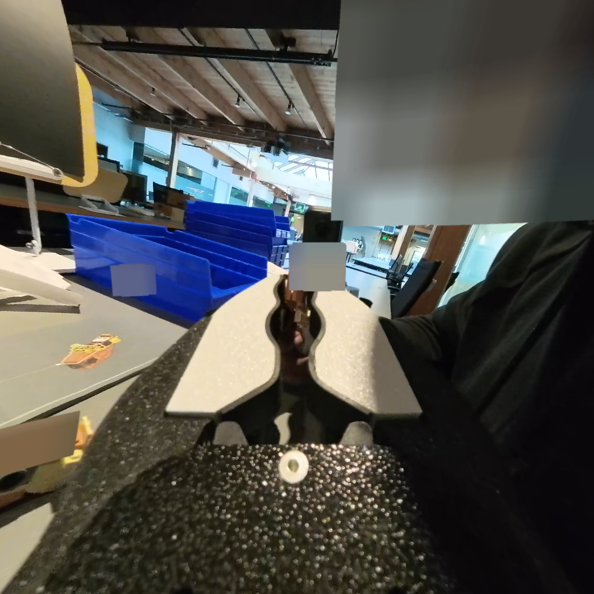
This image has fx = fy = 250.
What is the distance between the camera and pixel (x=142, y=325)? Approx. 33.2 cm
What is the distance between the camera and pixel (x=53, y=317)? Approx. 30.0 cm
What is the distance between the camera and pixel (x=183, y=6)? Approx. 209.1 cm
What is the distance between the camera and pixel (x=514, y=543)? Approx. 4.3 cm
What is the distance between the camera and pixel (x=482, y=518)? Approx. 4.3 cm
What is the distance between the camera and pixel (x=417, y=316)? Approx. 40.1 cm
